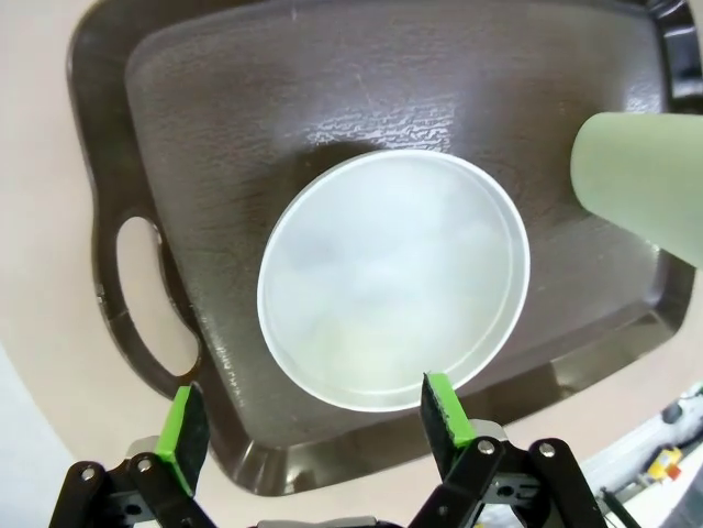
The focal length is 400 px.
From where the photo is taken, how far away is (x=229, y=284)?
0.199 meters

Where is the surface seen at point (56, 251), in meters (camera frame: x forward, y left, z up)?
(0.177, 0.154, 0.011)

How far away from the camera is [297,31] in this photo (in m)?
0.161

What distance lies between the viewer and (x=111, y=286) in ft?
0.518

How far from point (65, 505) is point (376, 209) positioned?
0.554 ft

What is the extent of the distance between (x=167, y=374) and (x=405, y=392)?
0.388 feet

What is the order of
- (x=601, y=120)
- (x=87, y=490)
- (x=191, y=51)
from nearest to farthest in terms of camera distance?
(x=87, y=490)
(x=191, y=51)
(x=601, y=120)

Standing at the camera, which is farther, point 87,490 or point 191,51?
point 191,51

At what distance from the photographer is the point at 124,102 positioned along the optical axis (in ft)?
0.515

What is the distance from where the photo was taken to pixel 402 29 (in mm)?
168

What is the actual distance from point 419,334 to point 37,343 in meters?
0.226

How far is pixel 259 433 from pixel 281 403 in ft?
0.098

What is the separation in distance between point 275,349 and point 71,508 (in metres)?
0.098

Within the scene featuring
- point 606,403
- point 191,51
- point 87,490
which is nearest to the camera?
point 87,490

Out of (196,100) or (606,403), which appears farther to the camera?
(606,403)

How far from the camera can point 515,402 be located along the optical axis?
0.249 meters

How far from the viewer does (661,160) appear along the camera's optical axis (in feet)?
0.437

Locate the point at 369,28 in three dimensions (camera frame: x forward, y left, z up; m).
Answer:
(0.166, -0.013, 0.116)

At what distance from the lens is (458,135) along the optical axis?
19.2cm

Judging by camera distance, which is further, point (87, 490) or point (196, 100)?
point (196, 100)

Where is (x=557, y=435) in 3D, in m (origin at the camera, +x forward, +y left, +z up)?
(0.308, -0.196, -0.149)

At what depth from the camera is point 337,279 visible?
0.195 meters

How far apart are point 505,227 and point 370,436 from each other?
0.161 metres
